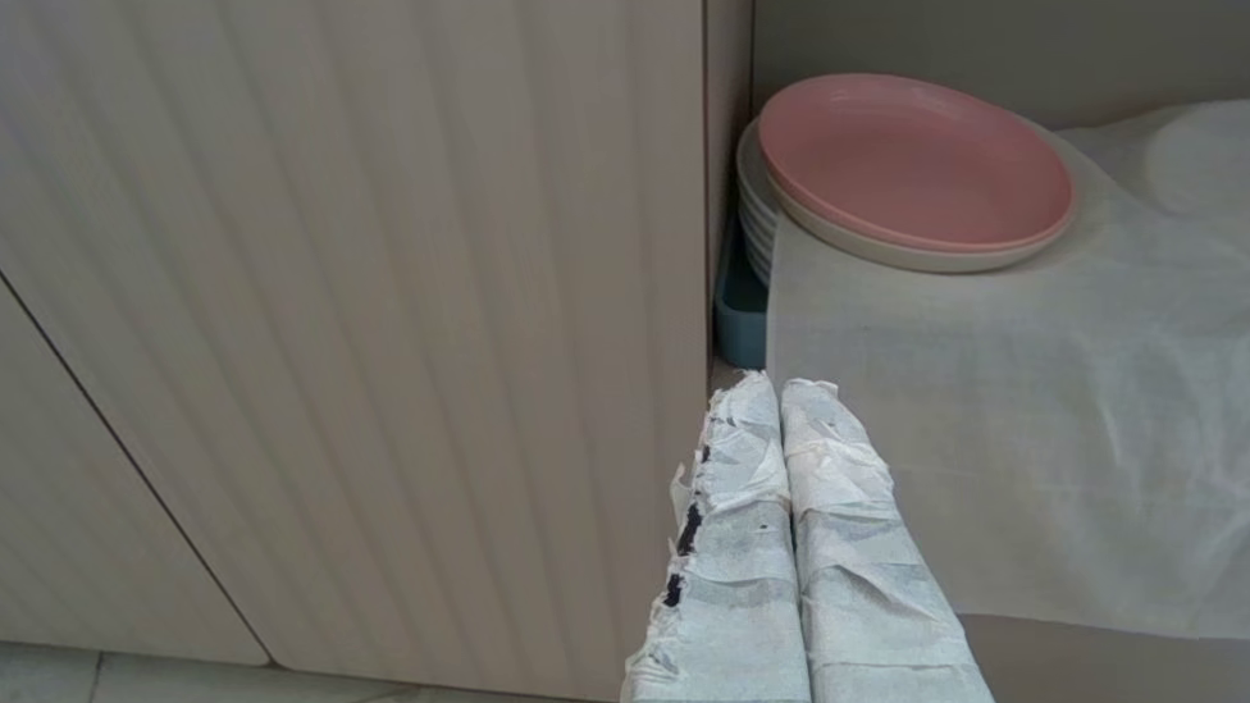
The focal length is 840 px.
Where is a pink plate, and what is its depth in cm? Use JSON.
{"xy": [915, 164], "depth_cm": 55.1}
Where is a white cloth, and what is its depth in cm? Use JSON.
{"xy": [1194, 414], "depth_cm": 47.0}
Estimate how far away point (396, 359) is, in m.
0.480
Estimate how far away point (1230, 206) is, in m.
0.523
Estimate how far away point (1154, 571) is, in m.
0.543
